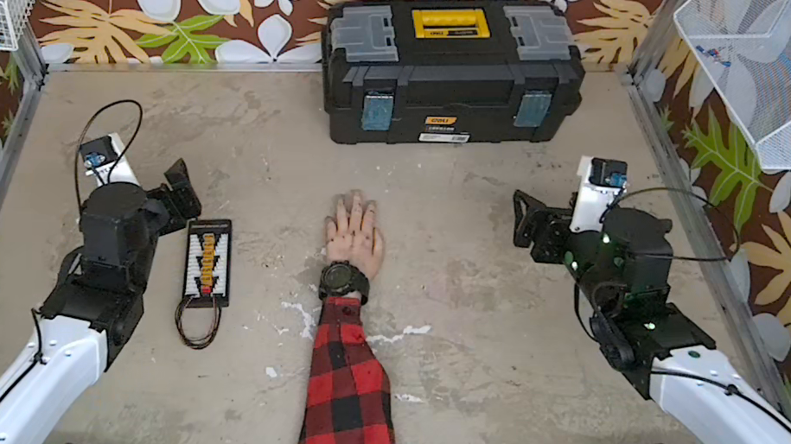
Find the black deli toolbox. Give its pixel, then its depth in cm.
(395, 72), 98.7 cm
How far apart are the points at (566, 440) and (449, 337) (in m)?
0.19
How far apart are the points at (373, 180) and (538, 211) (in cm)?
35.1
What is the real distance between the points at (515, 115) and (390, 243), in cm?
29.5
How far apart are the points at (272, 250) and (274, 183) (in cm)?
12.5
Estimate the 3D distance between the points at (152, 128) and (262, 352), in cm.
45.6
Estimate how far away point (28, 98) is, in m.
1.25
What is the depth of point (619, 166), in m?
0.72
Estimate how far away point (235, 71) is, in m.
1.25
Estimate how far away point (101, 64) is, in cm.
127.5
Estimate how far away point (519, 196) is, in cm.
82.4
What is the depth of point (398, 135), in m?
1.08
